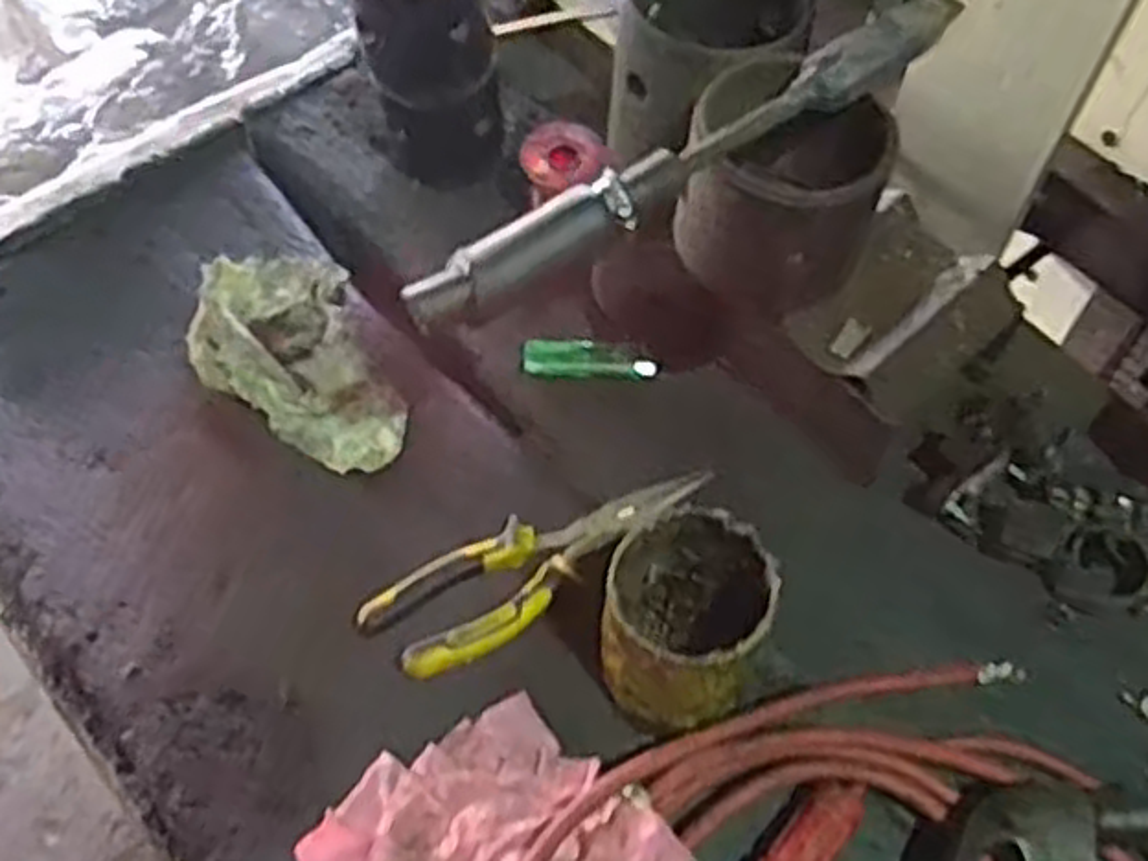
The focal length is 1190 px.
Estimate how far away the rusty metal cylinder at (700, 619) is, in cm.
58.0
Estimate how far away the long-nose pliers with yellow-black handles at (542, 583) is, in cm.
65.1
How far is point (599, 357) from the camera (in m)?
0.71
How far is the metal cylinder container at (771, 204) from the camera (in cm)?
54.7
